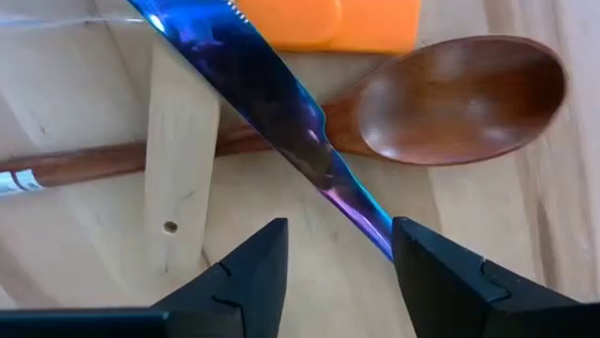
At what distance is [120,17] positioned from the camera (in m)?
0.116

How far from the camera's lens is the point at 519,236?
132 mm

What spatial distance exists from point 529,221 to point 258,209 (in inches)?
4.09

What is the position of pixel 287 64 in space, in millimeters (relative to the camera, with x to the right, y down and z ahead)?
(-4, -35, 117)

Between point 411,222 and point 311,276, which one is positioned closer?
point 411,222

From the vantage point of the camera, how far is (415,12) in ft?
0.356

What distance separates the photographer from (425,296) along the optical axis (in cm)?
8.1

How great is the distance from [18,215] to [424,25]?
16.2 centimetres

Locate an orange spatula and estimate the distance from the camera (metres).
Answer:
(327, 13), 0.108 metres

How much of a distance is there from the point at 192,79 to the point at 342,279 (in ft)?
0.302

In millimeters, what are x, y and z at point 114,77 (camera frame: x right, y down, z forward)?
(-63, -31, 121)

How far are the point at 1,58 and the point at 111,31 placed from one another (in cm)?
3.9

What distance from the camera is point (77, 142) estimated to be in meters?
0.127

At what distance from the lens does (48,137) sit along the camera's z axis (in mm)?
127

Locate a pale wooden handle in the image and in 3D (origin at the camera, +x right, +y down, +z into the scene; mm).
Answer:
(176, 157), at (-43, -4, 124)

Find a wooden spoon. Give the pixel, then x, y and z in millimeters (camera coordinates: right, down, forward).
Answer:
(455, 98), at (50, -23, 110)

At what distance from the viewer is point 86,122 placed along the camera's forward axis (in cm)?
12.5

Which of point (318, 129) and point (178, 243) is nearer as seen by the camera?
point (318, 129)

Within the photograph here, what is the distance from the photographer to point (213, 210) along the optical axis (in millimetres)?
132

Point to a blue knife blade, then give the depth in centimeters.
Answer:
[263, 92], 11.1 centimeters
